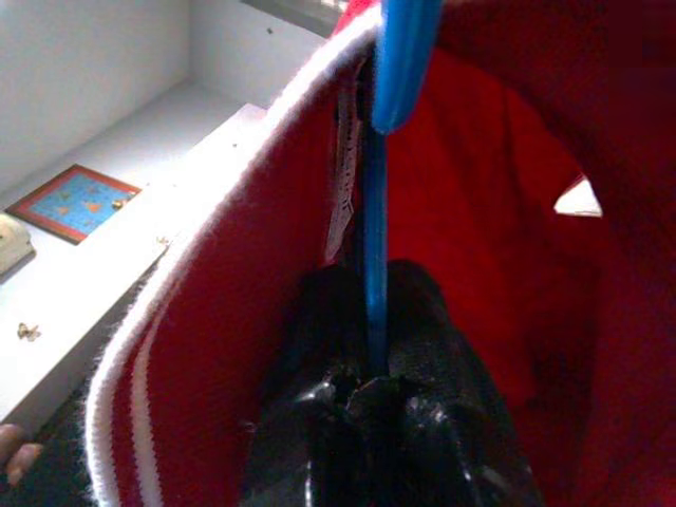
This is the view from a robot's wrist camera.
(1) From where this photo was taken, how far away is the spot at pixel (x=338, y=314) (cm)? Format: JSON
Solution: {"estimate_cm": 6.9}
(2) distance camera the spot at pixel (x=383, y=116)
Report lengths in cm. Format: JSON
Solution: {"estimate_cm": 5.8}
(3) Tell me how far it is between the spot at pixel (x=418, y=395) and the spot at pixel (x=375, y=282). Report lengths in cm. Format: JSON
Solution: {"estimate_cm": 2.0}
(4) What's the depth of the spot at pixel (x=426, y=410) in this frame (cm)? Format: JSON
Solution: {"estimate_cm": 5.8}
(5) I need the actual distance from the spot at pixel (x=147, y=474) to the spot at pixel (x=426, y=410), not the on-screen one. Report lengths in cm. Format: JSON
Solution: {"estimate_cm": 4.3}
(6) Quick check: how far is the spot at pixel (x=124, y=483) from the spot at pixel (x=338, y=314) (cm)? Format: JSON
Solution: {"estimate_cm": 4.0}
